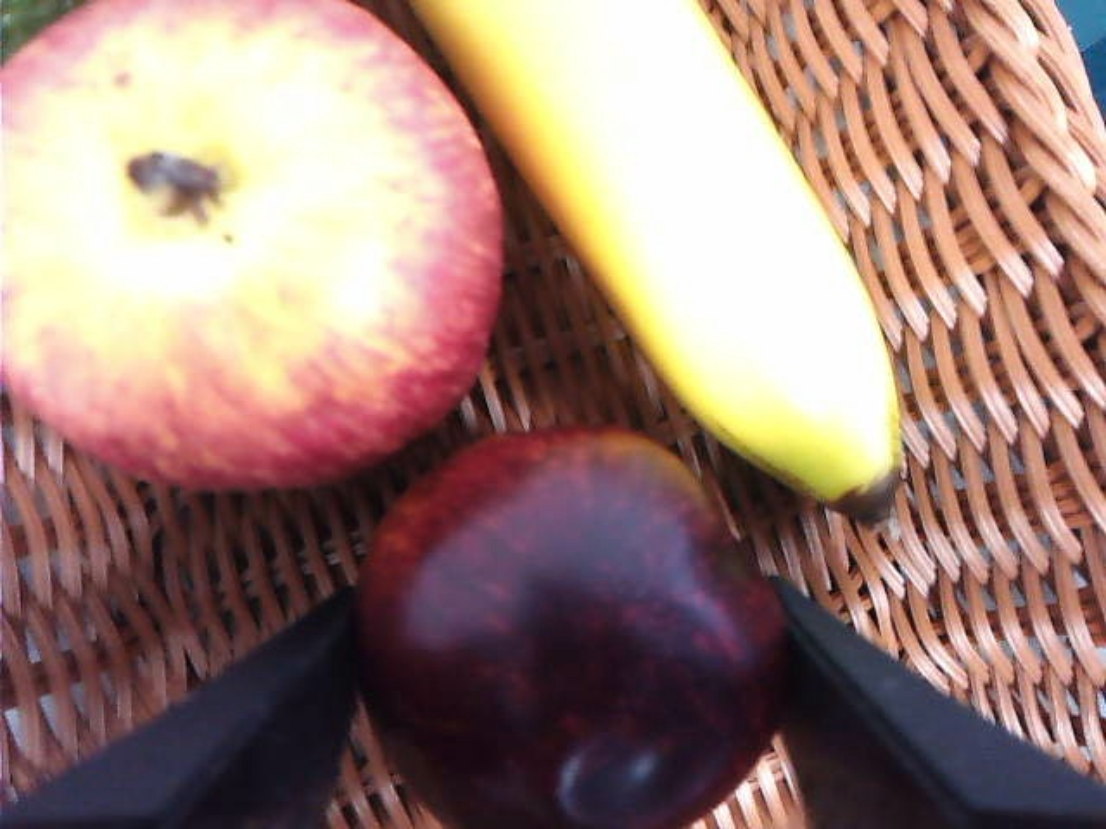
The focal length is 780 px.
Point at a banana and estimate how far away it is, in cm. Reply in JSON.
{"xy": [616, 102], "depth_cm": 11.9}
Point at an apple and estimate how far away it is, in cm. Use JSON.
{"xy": [574, 648], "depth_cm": 8.9}
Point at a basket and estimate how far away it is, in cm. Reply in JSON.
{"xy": [939, 120], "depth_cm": 12.2}
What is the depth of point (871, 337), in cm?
12.1
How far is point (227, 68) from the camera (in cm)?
9.0
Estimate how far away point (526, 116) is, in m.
0.12
